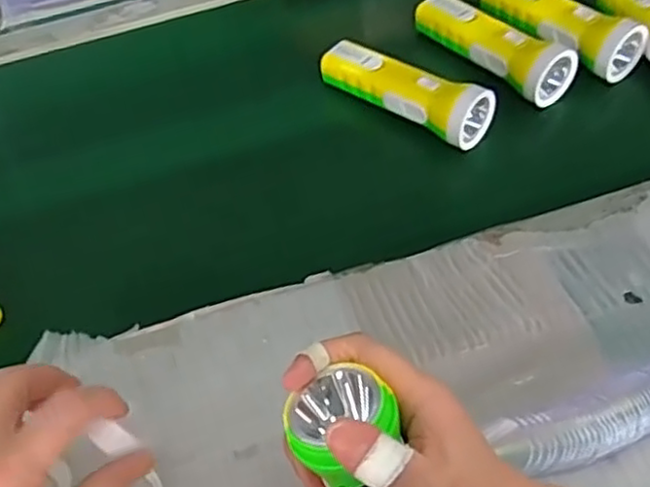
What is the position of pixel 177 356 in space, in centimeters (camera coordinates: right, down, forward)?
(-10.7, 8.3, 49.1)

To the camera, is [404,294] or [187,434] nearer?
[187,434]

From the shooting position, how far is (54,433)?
0.960ft

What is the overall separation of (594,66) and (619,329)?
0.25 metres

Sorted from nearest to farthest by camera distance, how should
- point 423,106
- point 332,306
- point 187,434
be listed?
point 187,434, point 332,306, point 423,106

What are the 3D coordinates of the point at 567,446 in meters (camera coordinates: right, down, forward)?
(0.158, 0.133, 0.441)

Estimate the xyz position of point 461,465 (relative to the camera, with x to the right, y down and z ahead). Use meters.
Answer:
(0.062, 0.102, 0.307)

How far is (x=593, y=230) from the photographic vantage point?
1.766 feet

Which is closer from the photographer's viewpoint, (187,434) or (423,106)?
(187,434)

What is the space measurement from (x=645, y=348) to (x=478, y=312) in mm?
115

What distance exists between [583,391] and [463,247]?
0.455ft

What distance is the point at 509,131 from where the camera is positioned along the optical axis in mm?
636

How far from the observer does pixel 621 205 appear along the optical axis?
549 millimetres

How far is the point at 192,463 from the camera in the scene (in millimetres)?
446

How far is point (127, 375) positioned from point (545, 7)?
0.47 metres

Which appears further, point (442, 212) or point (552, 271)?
point (442, 212)

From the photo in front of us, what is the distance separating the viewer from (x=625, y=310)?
1.626ft

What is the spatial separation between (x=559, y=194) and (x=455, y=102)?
15.1 centimetres

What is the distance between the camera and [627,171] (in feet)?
2.09

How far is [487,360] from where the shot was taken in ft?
1.57

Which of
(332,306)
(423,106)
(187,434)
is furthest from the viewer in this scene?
(423,106)

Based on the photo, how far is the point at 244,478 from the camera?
0.44m

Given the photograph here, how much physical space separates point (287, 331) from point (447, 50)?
1.096 ft
